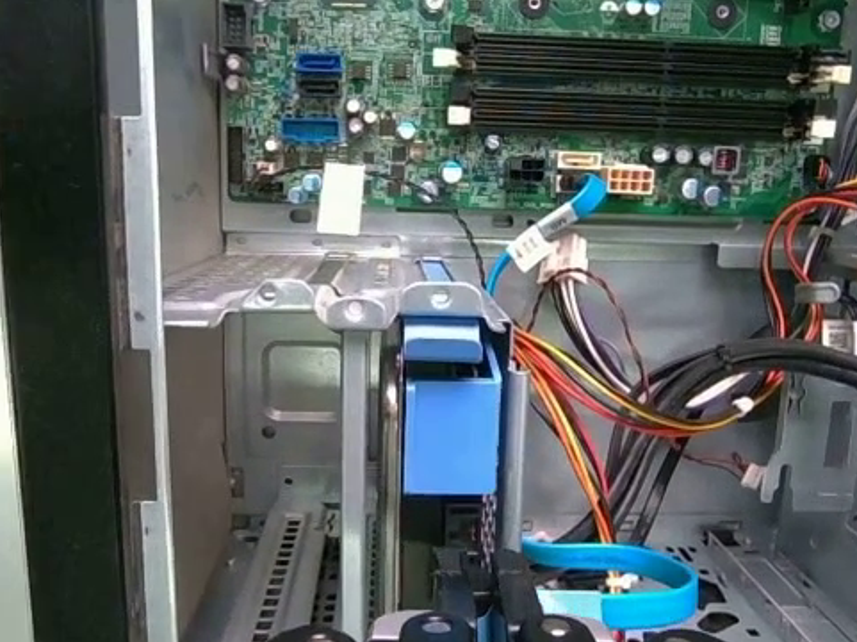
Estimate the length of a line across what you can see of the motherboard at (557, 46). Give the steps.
Physical span ~ 24.4 cm
Edges: (221, 46), (840, 46)
Apparent span = 840 - 221 = 619 px
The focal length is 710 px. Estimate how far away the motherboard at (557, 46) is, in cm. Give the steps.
Depth = focal length * physical span / apparent span = 710 * 24.4 / 619 = 28.0 cm
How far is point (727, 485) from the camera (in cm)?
33.0
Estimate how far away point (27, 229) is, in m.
0.128
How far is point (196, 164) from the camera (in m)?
0.253
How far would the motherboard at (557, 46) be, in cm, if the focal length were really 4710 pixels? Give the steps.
Depth = focal length * physical span / apparent span = 4710 * 24.4 / 619 = 185.7 cm
